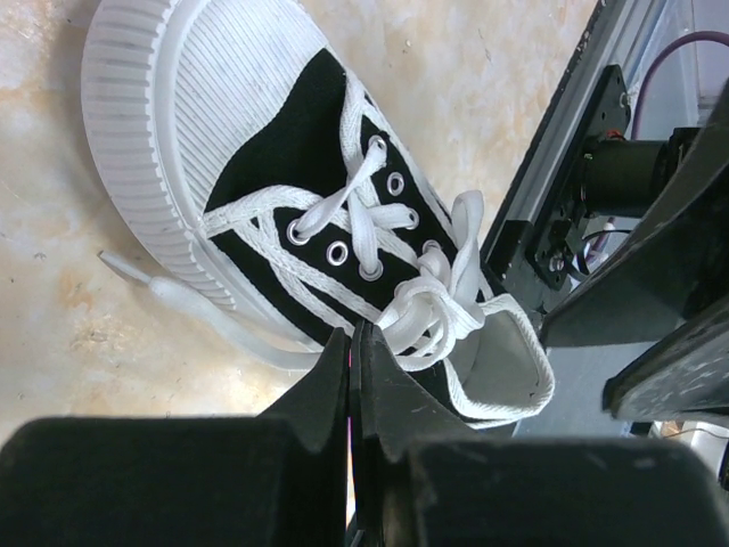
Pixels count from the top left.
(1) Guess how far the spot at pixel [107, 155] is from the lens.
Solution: About 14.1 cm
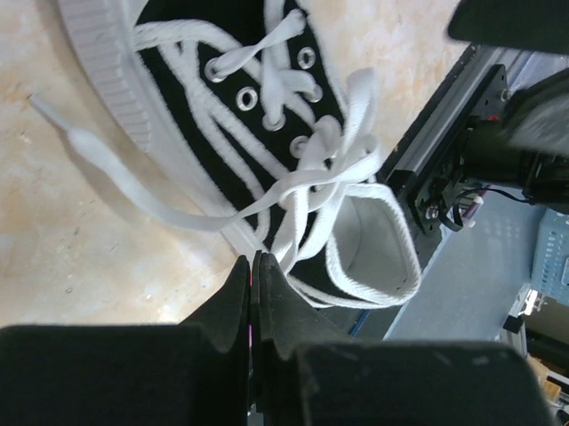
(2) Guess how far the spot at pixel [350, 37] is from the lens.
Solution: About 26.1 cm
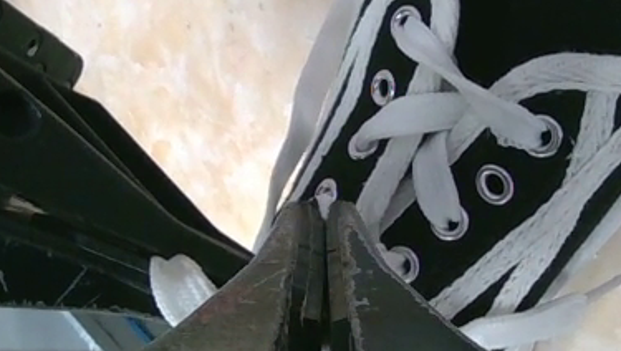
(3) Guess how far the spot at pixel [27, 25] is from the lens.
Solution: About 16.2 cm
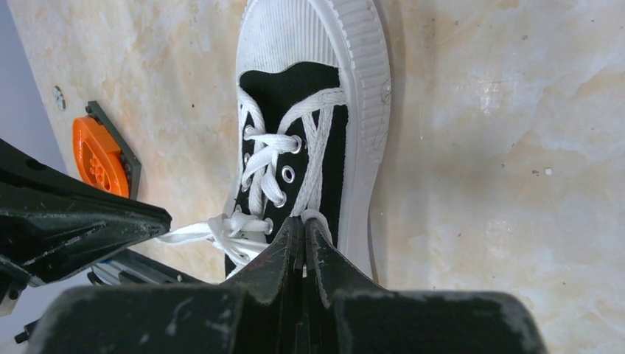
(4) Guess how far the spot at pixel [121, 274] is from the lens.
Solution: About 54.3 cm
